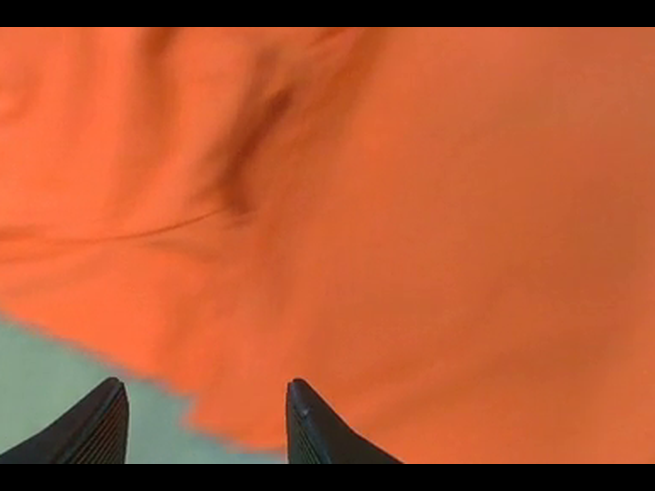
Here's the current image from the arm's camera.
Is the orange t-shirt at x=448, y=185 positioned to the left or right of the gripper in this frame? Right.
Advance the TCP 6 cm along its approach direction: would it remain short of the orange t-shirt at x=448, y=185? Yep.
